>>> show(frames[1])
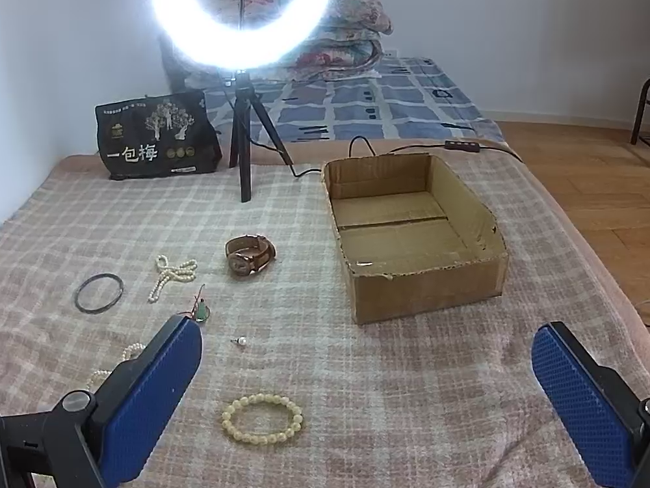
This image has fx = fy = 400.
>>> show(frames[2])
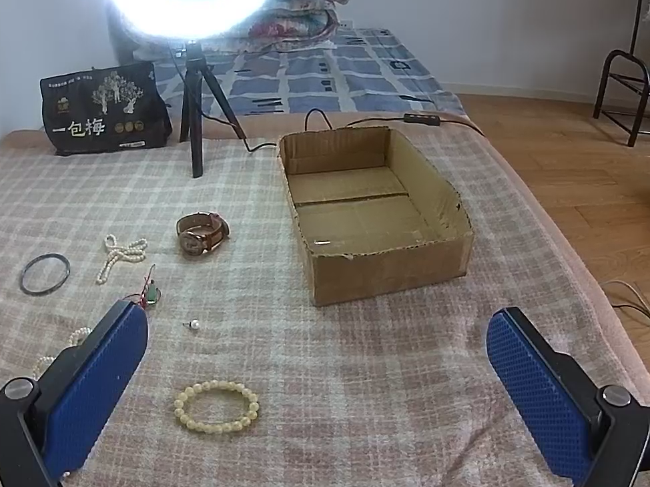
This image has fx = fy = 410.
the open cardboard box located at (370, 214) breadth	19.1 cm
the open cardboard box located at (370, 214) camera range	50.5 cm
